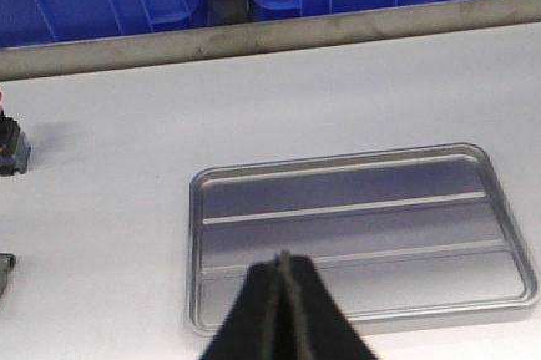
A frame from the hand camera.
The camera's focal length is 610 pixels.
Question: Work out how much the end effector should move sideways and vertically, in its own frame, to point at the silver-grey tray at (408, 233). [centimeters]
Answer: Go 9.4 cm to the right and 14.7 cm down.

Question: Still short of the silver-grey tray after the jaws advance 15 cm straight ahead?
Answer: yes

